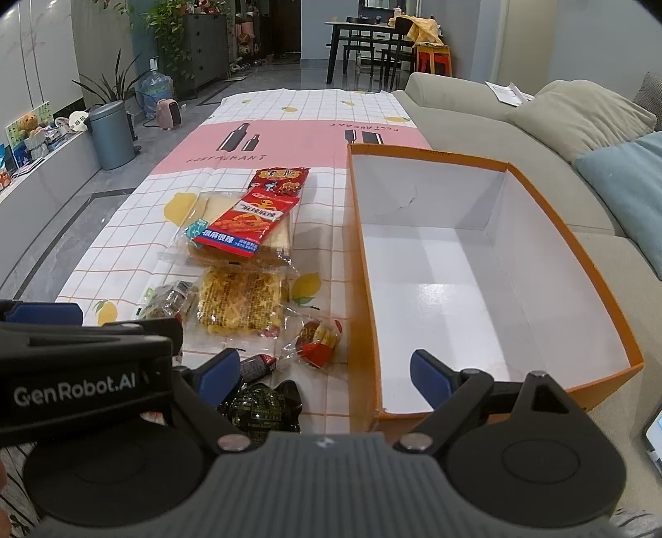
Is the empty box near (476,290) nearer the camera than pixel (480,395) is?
no
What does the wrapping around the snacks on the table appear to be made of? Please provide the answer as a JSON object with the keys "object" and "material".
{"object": "snack wrapping", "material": "plastic"}
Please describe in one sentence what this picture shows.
A gripper labelled GenRobot.AI is positioned before a table in a living area, on which packaged snacks and other small items lie beside an open, empty box with a white interior and orange-brown edges, with a sofa to the right.
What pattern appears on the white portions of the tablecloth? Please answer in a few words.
A grid of thin lines with yellow lemons
